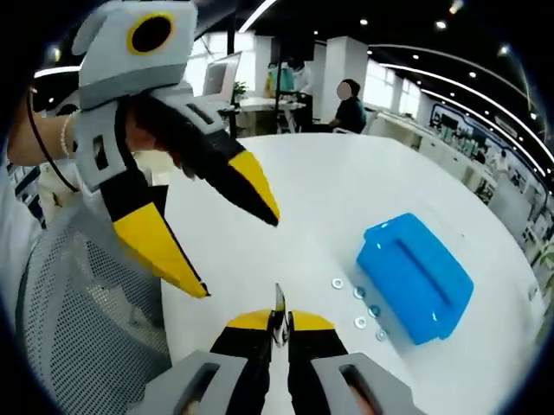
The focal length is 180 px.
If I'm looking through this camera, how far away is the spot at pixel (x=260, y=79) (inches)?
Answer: From where the picture was taken, the spot at pixel (x=260, y=79) is about 129.7 inches away.
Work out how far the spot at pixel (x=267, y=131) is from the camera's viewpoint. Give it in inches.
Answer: Measured from the camera, the spot at pixel (x=267, y=131) is 90.9 inches away.
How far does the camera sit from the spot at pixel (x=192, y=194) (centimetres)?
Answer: The estimated depth of the spot at pixel (x=192, y=194) from the camera is 34.5 centimetres.
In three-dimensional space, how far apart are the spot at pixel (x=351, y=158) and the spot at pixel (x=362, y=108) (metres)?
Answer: A string stretched from the spot at pixel (x=351, y=158) to the spot at pixel (x=362, y=108) would measure 1.411 metres.
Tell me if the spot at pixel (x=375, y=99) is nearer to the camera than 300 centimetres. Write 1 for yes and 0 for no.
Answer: 0
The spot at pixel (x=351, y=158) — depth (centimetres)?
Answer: In this image, the depth of the spot at pixel (x=351, y=158) is roughly 52.2 centimetres.
